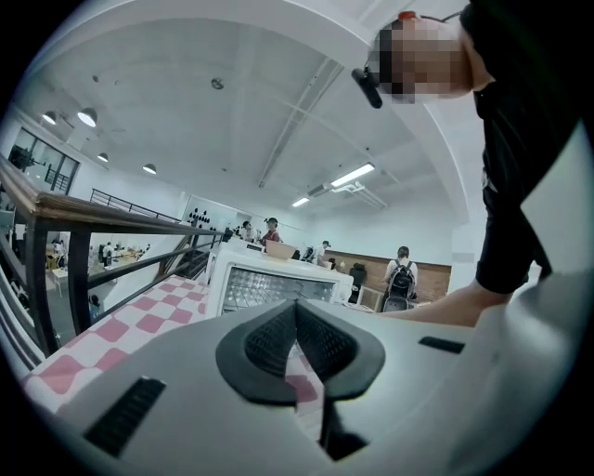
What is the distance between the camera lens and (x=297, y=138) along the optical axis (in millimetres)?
2863

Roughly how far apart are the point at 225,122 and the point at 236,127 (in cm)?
31.7

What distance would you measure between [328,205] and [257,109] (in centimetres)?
422.2

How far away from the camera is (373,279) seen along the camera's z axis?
10.618 ft

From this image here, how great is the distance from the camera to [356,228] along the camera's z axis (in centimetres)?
418.9

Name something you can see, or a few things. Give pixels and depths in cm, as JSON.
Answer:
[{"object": "oven", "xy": [270, 284], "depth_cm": 58.3}]

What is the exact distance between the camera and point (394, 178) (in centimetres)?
250.9

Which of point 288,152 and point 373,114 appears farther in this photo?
point 288,152

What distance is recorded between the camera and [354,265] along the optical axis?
3.82 meters

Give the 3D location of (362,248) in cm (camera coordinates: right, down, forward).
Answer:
(197.2, 43.2, 381.8)

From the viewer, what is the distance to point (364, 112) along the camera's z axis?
1.76 metres

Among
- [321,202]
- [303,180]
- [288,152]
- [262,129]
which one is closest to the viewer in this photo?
[262,129]

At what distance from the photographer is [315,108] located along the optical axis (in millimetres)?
1940

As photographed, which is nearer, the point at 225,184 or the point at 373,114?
the point at 373,114

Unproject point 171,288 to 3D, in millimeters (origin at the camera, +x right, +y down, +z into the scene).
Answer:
(-552, 246, 483)

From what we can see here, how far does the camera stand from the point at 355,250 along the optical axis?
4021 millimetres

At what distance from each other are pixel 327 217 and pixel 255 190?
3244 mm

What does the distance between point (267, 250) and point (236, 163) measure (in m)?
5.29
